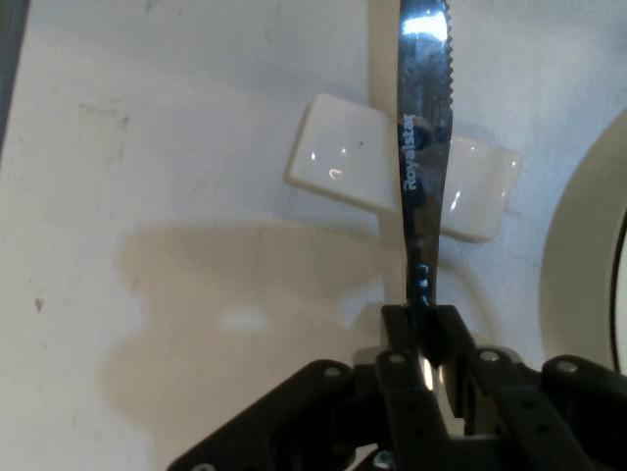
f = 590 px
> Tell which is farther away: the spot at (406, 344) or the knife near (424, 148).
knife near (424, 148)
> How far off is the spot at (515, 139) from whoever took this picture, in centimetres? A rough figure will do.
21
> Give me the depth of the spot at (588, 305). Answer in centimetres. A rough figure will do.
21
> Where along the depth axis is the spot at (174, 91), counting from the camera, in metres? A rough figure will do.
0.22
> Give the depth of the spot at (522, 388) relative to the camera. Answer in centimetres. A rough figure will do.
12
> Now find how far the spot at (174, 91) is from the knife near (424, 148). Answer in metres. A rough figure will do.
0.10
